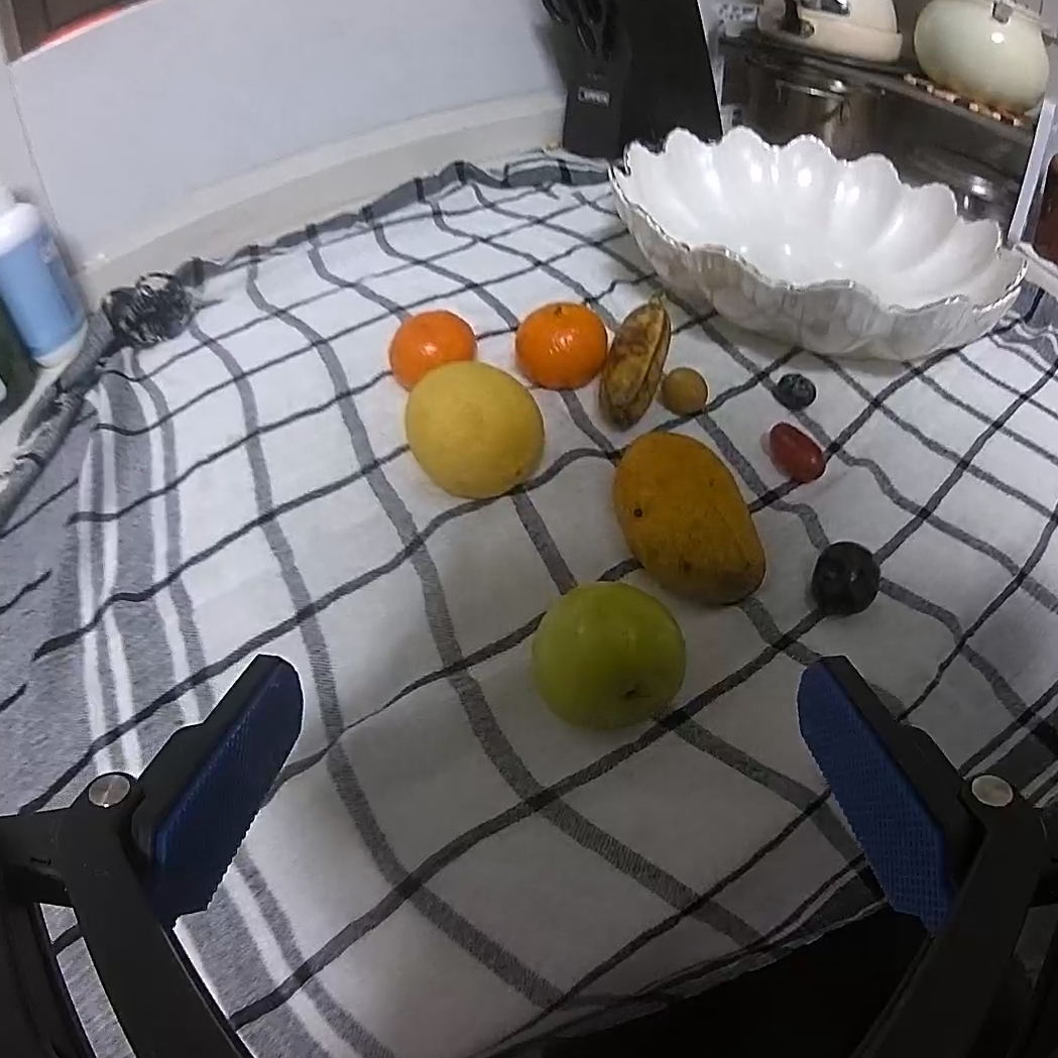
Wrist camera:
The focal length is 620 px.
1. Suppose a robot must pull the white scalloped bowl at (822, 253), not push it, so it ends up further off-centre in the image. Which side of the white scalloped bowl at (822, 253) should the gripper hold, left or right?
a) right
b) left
a
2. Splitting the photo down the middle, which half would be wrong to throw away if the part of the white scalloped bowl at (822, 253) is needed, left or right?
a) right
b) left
a
